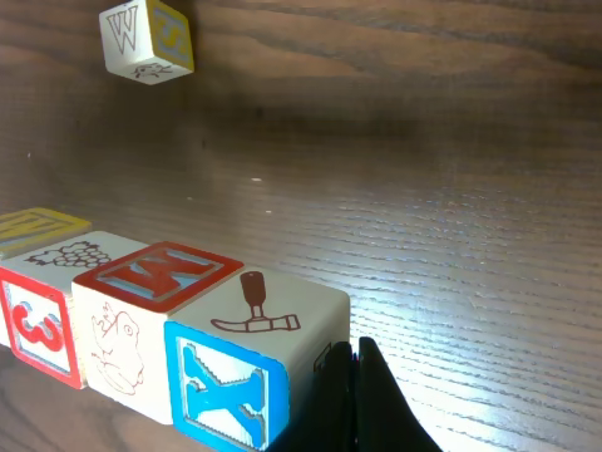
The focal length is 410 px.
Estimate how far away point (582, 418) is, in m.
0.17
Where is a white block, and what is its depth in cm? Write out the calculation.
Location: (143, 26)
Edge pixels: (103, 47), (190, 35)
Size in the image = √((190 - 103)² + (47 - 35)²) = 88 px
Real size ≈ 4.2 cm
Distance from the camera = focal length · real size / size in the image = 410 · 4.2 / 88 = 19.6 cm
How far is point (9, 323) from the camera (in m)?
0.11
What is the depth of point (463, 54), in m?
0.17
